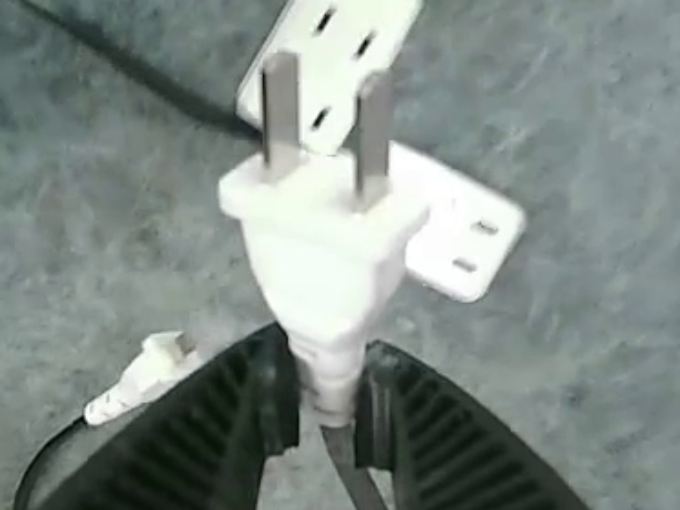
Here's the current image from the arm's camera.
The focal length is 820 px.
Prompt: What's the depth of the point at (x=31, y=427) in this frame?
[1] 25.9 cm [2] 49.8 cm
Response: 1

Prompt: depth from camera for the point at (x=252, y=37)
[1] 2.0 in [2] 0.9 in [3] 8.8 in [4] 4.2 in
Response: 3

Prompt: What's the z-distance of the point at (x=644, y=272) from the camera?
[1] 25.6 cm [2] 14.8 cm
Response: 1

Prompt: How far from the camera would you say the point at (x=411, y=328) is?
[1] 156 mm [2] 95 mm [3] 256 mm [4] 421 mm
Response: 3

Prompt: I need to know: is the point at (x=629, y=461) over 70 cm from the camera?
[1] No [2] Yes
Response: 1

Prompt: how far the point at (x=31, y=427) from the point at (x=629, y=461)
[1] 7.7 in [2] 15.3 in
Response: 1

